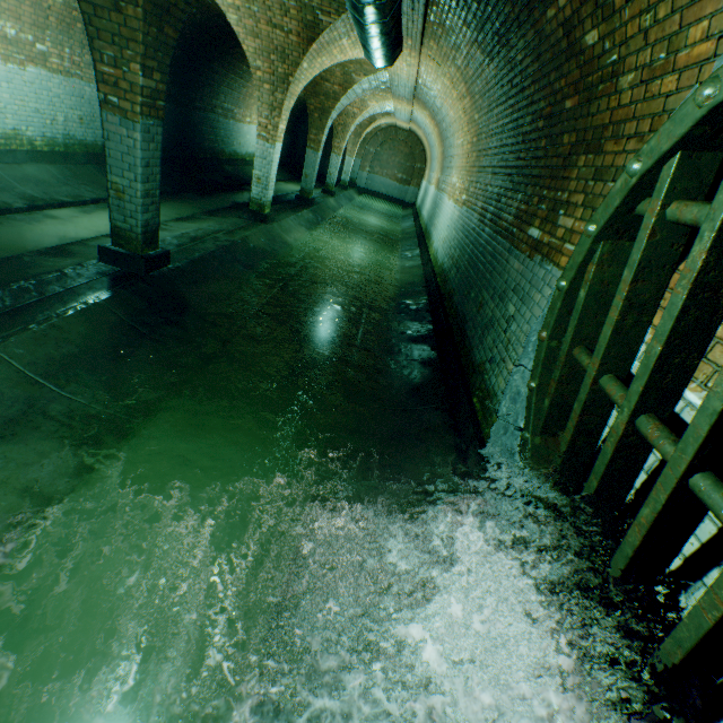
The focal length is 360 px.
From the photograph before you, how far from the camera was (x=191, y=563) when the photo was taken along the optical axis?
252cm

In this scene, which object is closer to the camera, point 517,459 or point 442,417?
point 517,459

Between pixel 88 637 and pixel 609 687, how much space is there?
2668 millimetres

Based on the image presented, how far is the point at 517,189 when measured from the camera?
14.9ft

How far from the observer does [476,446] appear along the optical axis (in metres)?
3.40

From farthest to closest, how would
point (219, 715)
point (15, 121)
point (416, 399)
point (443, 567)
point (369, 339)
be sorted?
point (15, 121), point (369, 339), point (416, 399), point (443, 567), point (219, 715)

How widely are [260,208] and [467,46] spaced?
222 inches

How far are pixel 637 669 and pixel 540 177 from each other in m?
4.11

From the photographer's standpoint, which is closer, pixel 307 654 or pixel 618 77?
pixel 307 654

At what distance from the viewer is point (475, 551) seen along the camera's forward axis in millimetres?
2447

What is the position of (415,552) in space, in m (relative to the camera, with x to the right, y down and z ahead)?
(0.41, 1.46, 2.76)

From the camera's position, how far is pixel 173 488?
295 centimetres

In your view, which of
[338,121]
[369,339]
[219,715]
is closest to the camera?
[219,715]

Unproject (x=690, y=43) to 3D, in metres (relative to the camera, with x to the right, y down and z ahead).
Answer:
(1.70, -1.64, 1.87)

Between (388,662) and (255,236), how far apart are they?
8144mm

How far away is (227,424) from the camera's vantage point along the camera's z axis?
372 cm

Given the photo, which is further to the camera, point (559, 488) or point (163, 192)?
point (163, 192)

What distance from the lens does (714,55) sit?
68.4 inches

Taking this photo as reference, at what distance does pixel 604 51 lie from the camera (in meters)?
2.62

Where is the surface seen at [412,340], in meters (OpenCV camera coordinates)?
(0.87, -0.35, 6.12)

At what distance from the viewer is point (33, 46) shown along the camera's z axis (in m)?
7.46

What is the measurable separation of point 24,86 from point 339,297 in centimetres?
790

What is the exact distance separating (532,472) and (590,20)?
3.33 m
